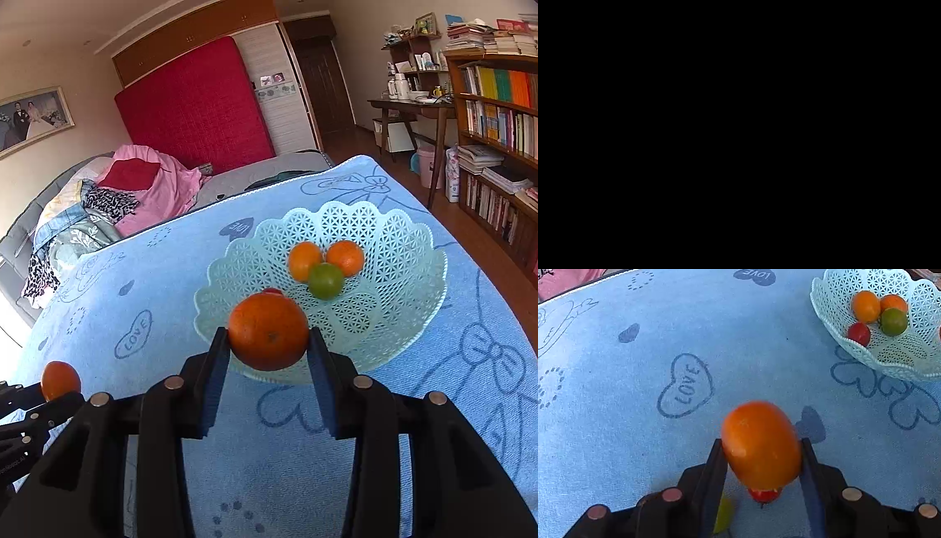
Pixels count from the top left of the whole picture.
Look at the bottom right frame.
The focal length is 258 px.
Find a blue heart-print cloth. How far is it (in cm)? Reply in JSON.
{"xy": [638, 396], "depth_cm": 24.0}
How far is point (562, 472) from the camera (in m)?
0.178
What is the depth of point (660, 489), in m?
0.183
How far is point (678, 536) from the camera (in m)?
0.061
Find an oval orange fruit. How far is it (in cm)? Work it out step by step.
Position in the image: (751, 425)
Endpoints: (733, 409), (789, 483)
Size in pixels = sqrt((789 - 733)**2 + (483 - 409)**2) = 93 px
Actual size ~ 3.9 cm
Depth = focal length * actual size / size in pixels = 258 * 3.9 / 93 = 10.8 cm
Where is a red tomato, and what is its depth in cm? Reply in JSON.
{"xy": [858, 333], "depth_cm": 26.4}
